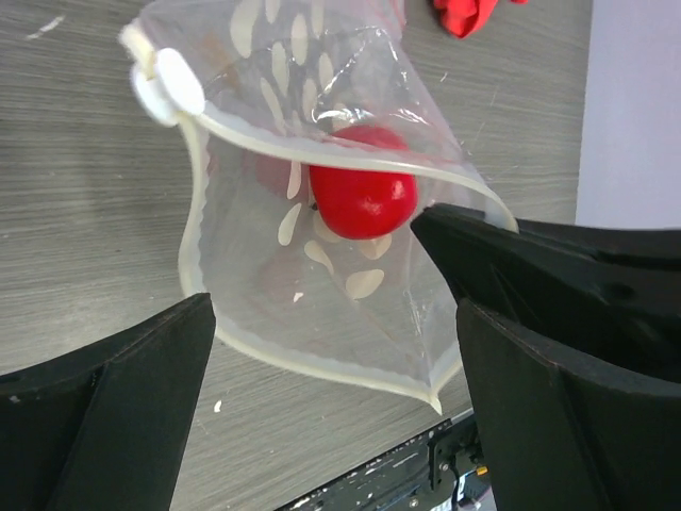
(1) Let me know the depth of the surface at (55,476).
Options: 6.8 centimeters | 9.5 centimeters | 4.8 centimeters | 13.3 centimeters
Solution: 6.8 centimeters
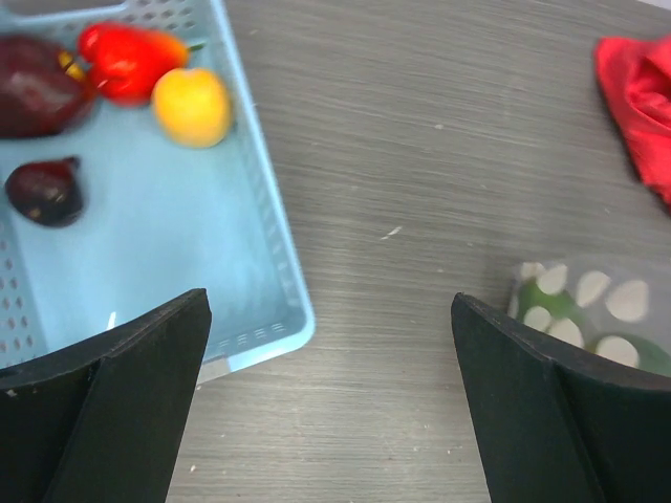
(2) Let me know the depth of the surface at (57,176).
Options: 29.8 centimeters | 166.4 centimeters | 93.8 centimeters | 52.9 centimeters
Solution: 29.8 centimeters
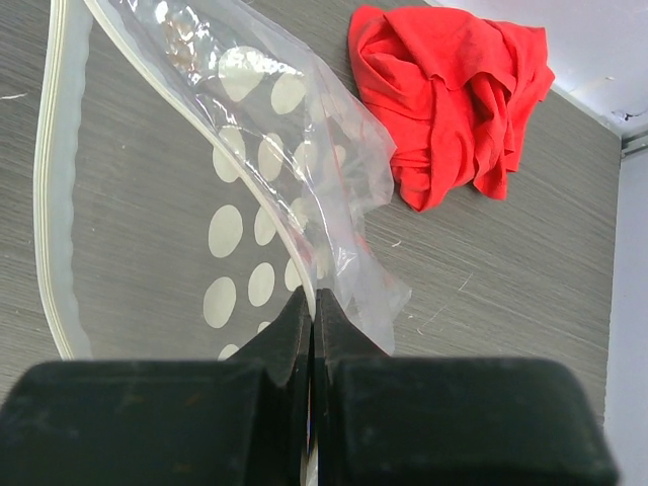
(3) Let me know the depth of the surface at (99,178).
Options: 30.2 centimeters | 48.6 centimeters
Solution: 30.2 centimeters
